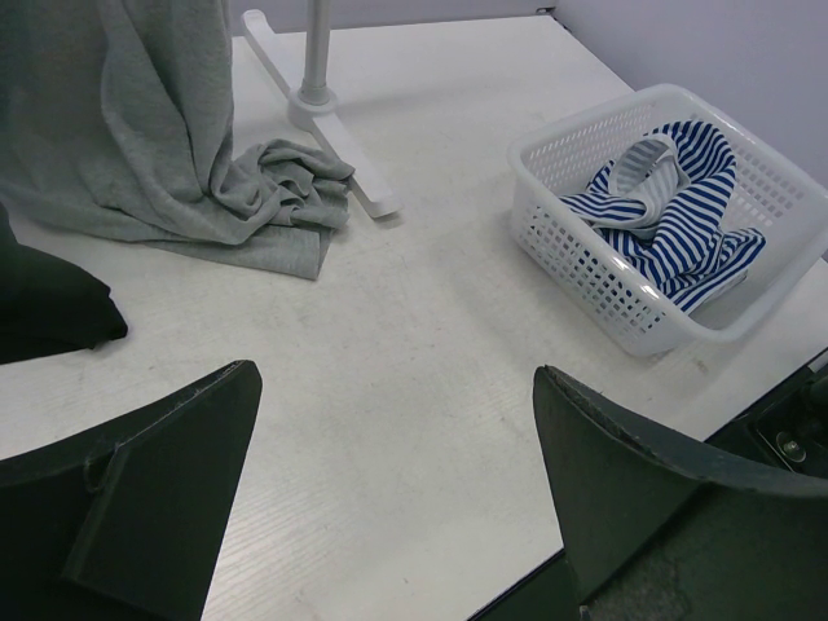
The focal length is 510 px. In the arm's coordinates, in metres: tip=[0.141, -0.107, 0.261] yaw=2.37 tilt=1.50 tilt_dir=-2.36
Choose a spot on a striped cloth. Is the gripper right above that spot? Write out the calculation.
Striped cloth: pixel (656, 201)
Where the gripper would land: (319, 543)
Offset right in the image ≈ 0.278 m
Offset up in the image ≈ 0.305 m
Image right, in the arm's axes = (cos(yaw), sin(yaw)) = (cos(2.37), sin(2.37)) = (-0.717, 0.697)
Image up, in the arm's axes = (-sin(yaw), cos(yaw)) = (-0.697, -0.717)
Move = offset right × image right + offset up × image up = 0.278 × (-0.717, 0.697) + 0.305 × (-0.697, -0.717) = (-0.412, -0.025) m
Goal = tip + move = (0.141, -0.107) + (-0.412, -0.025) = (-0.271, -0.132) m
Length of the move = √((-0.412)² + (-0.025)²) = 0.413 m
Lined up (within 0.02 m)? 0.413 ≥ 0.02, so no
